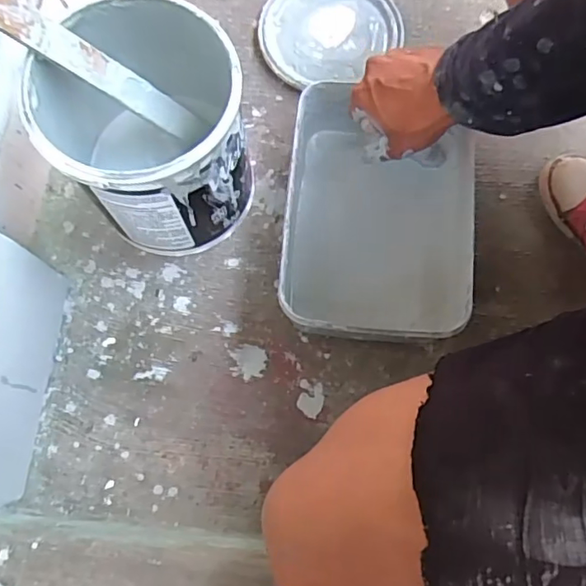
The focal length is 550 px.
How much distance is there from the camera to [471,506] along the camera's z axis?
0.29 m

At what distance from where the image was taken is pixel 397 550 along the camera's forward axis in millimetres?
312

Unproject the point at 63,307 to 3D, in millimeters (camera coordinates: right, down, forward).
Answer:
(-246, 17, 620)

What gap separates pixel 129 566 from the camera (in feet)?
1.50

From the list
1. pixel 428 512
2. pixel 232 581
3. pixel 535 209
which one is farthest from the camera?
pixel 535 209

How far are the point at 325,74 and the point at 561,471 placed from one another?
22.15 inches

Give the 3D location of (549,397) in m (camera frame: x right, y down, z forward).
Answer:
(0.145, 0.059, 0.299)

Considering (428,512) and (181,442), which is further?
(181,442)

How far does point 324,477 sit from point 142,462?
0.945 ft

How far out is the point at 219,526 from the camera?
561mm

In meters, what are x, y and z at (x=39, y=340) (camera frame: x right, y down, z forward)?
(-0.264, 0.052, 0.604)

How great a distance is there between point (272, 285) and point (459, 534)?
1.245 feet

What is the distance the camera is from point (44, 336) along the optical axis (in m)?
0.61

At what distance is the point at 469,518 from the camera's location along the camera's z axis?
0.959ft

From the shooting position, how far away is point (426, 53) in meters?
0.45

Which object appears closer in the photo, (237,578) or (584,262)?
(237,578)

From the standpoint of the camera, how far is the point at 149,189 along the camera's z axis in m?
0.49

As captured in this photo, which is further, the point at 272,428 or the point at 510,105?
the point at 272,428

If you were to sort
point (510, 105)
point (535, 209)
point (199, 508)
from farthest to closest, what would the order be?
point (535, 209), point (199, 508), point (510, 105)

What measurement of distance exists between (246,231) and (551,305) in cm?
36.0

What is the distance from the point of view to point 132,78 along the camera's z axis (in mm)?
548

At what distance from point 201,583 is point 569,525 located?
0.30 m

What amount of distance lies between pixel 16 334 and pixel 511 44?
20.80 inches
